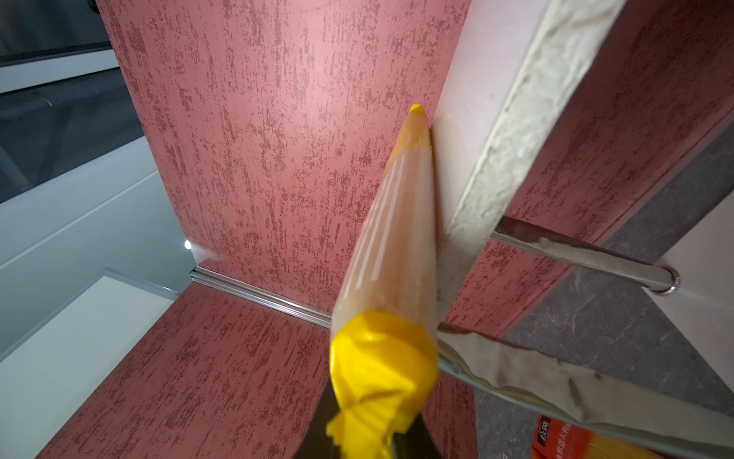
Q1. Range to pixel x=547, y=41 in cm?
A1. 6.5 cm

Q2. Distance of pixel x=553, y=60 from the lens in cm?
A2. 6.6 cm

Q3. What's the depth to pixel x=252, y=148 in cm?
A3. 52.5 cm

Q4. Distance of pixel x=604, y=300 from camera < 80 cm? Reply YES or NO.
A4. YES

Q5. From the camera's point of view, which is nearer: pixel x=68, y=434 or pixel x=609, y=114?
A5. Pixel x=609, y=114

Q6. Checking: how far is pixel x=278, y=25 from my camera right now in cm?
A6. 38.6 cm

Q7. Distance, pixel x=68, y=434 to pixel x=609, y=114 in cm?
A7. 116.9 cm

